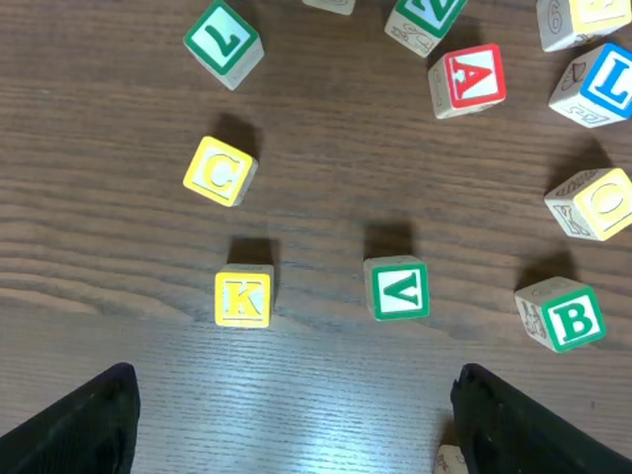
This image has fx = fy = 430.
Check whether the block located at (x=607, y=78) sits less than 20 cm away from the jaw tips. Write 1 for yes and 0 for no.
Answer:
0
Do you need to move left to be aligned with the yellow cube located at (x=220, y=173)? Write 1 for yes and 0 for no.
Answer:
1
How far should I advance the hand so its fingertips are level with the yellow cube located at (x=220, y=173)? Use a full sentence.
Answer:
The approach depth from the fingertips to the yellow cube located at (x=220, y=173) is about 15.0 cm.
